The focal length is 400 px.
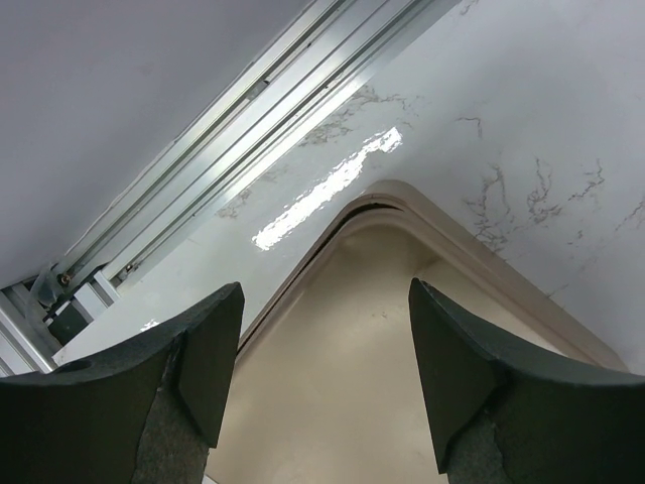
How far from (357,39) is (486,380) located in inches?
8.08

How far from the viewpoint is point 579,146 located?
7.71 inches

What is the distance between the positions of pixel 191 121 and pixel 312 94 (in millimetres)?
110

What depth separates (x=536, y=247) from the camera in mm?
213

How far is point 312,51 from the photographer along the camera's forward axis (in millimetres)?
251

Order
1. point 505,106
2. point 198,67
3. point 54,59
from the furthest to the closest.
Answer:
1. point 198,67
2. point 505,106
3. point 54,59

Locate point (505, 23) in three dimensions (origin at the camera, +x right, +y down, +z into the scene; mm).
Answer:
(86, -106, 189)

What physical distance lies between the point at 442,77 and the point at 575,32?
62mm

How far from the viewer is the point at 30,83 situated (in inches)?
6.39

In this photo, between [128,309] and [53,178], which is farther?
[128,309]

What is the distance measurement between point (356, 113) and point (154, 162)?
17.8 cm

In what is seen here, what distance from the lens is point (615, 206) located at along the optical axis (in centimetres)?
19.9

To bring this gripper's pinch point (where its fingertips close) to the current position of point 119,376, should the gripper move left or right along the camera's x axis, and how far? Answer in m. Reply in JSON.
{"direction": "left", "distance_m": 0.034}

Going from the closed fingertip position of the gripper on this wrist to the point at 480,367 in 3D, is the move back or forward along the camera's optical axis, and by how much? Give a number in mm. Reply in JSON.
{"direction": "back", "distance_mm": 67}

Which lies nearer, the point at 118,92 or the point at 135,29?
the point at 135,29

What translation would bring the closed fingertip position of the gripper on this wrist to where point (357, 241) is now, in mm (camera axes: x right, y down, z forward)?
(13, -19, 12)

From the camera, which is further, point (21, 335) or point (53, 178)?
point (21, 335)

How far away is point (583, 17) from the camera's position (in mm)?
182

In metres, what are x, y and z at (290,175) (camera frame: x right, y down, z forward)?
(-0.022, -0.040, 0.235)

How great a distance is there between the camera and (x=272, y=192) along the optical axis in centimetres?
24.0

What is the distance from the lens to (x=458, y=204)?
0.712ft

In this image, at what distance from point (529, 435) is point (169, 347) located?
0.235 ft

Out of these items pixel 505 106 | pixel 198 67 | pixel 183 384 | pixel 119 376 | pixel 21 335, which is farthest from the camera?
pixel 21 335

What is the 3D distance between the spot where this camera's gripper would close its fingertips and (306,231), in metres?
0.097

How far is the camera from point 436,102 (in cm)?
20.6

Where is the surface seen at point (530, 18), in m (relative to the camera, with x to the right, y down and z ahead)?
(0.097, -0.107, 0.187)

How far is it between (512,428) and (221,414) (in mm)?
88
